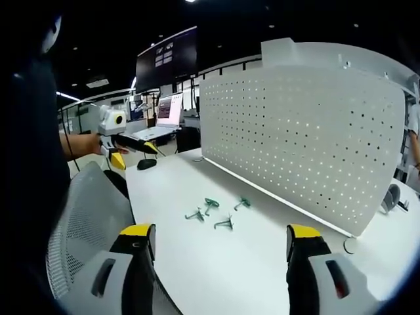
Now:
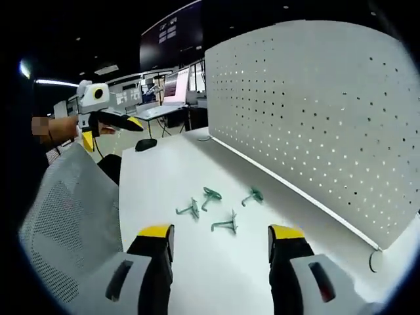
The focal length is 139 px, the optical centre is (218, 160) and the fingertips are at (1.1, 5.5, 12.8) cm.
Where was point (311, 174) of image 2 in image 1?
[292, 187]
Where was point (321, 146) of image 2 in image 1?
[300, 166]
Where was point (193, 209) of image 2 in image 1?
[199, 214]
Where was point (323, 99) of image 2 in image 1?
[303, 131]
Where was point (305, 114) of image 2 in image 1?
[287, 143]
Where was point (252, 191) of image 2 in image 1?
[242, 200]
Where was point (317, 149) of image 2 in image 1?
[297, 169]
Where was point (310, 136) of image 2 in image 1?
[291, 159]
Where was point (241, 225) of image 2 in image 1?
[236, 223]
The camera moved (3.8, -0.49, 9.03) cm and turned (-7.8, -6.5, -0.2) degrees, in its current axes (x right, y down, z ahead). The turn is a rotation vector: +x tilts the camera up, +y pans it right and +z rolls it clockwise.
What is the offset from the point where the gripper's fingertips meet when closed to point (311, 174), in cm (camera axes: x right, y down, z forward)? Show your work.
Match in image 1: (292, 187)
Lens distortion: too large to triangulate
Estimated depth ≈ 23.8 cm
Right of the camera ≈ 19.1 cm
Down from the camera ≈ 2.8 cm
From the fingertips = (right, down, depth) - fingertips = (19.1, 2.8, 23.8) - (1.1, 5.5, 12.8) = (18.0, -2.7, 11.0) cm
Between the fingers? no
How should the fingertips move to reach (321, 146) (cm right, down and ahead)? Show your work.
Match in image 1: (300, 166)
Lens distortion: too large to triangulate
Estimated depth ≈ 20.4 cm
Right of the camera ≈ 19.0 cm
Down from the camera ≈ -2.7 cm
From the fingertips = (right, down, depth) - fingertips = (19.0, -2.7, 20.4) - (1.1, 5.5, 12.8) = (17.9, -8.2, 7.6) cm
Between the fingers? no
